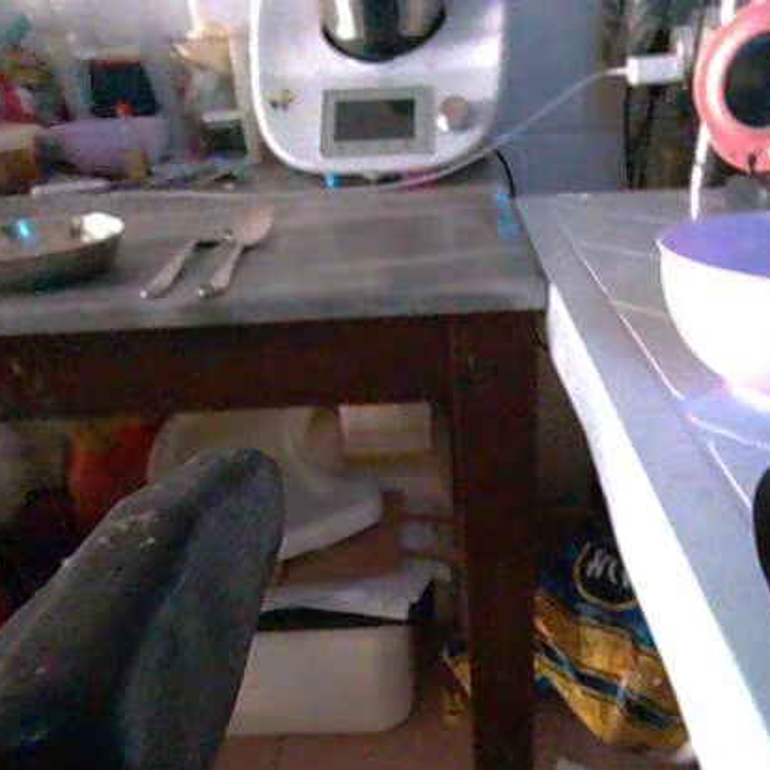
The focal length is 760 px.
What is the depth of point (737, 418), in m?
0.302
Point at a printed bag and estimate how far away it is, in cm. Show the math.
Pixel: (591, 646)
Opposite edges: (556, 561), (629, 746)
Apparent size = sqrt((629 - 556)^2 + (746 - 561)^2) = 199 px
Actual size ≈ 23.8 cm
Depth = focal length * actual size / apparent size = 760 * 23.8 / 199 = 90.9 cm
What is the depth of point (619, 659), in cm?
87.6
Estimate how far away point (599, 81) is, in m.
0.985
